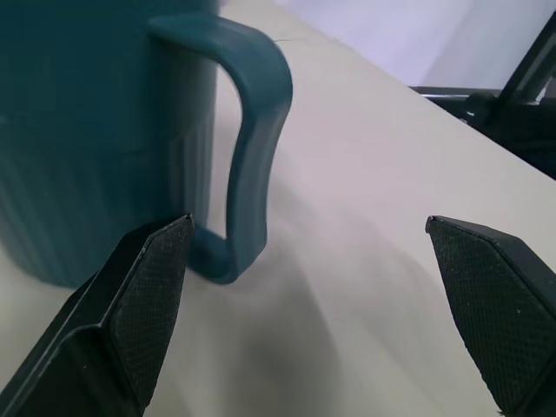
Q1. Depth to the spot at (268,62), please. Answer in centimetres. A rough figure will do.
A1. 8 cm.

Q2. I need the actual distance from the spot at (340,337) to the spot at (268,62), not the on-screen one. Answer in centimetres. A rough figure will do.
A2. 9 cm.

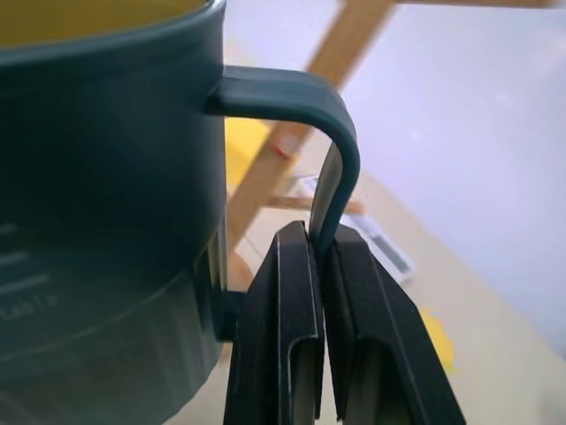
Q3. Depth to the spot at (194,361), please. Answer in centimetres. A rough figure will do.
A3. 10 cm.

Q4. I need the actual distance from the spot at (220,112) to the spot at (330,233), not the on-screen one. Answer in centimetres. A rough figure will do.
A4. 3 cm.

